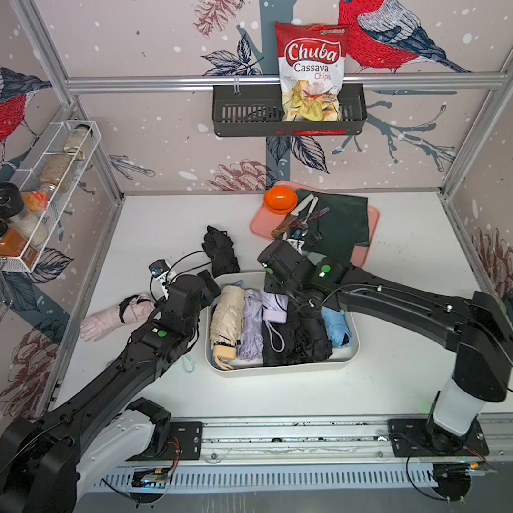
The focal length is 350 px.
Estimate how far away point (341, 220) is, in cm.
113.6
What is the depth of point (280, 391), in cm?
81.9
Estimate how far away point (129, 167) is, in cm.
120.8
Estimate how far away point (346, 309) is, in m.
0.568
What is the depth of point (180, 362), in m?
0.852
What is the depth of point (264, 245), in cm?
108.8
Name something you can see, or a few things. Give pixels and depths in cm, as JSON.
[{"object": "dark small spoon", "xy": [317, 237], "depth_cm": 108.0}, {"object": "gold handled knife", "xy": [290, 218], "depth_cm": 115.6}, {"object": "white wire spice rack", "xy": [48, 184], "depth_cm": 76.2}, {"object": "orange plastic bowl", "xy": [278, 199], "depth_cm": 114.3}]
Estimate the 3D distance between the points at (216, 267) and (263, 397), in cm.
35.1
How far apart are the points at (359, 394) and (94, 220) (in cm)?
98.2
